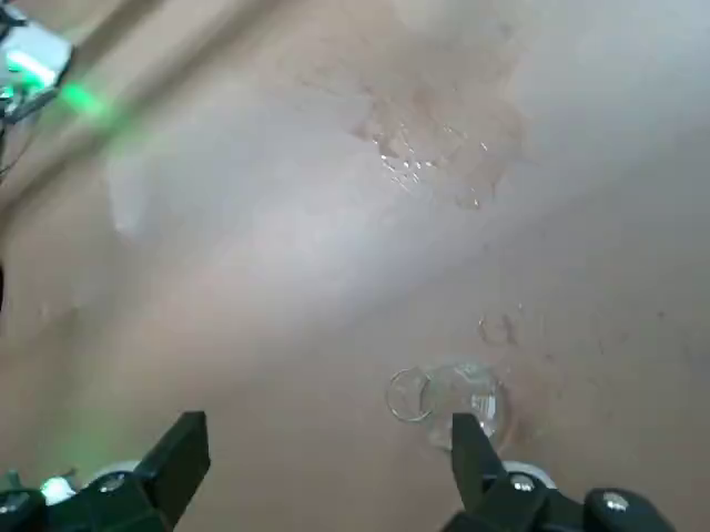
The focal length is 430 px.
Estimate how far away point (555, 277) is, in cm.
41.0
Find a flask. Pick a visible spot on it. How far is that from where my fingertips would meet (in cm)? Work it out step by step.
Where the fingertips would meet: pixel (332, 418), depth ≈ 15.6 cm
Flask: pixel (454, 399), depth ≈ 41.3 cm
Forward = object depth − fingertip depth = 41.3 − 15.6 = 25.7 cm
Right of the fingertips ≈ 10.3 cm
Down from the fingertips ≈ 7.3 cm
Total distance = √(forward² + right² + down²) = √(25.7² + 10.3² + 7.3²) = 28.6 cm
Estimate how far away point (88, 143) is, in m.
0.87
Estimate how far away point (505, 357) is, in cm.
40.7
